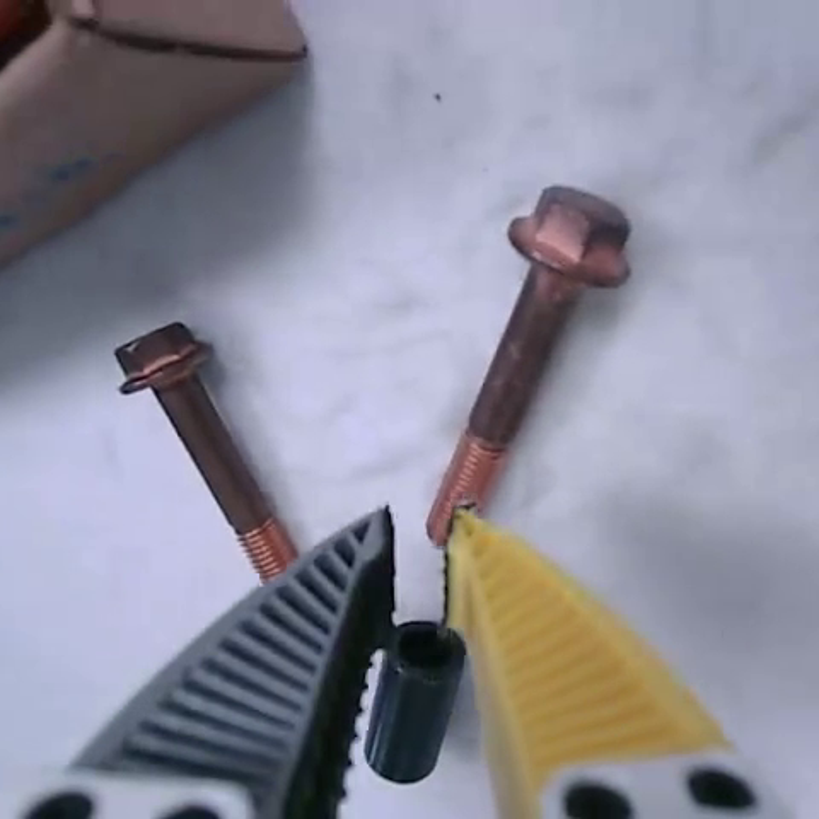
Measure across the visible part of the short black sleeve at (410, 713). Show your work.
True span: about 3.8 cm
Edge pixels: (394, 782), (433, 623)
Apparent span = sqrt((433 - 394)^2 + (782 - 623)^2) = 164 px
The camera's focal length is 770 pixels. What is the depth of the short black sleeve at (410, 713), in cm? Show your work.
Distance from the camera = focal length * true span / apparent span = 770 * 3.8 / 164 = 17.8 cm
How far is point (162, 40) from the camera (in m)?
0.103
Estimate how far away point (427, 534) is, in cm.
16.6
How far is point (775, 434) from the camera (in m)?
0.131
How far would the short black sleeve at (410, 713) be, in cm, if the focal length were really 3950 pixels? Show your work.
Distance from the camera = focal length * true span / apparent span = 3950 * 3.8 / 164 = 91.5 cm
